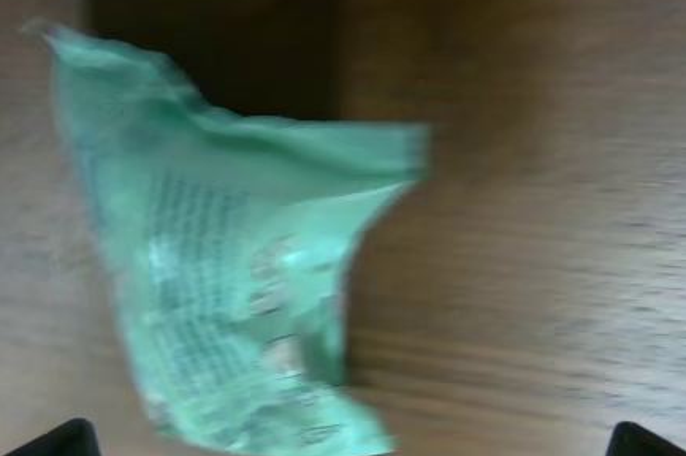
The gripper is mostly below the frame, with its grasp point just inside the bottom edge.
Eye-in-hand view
Determine how far the end effector tips are from the teal plastic packet. Reply in plain English.
Answer: Right now, the teal plastic packet is 5.1 centimetres from the gripper tips.
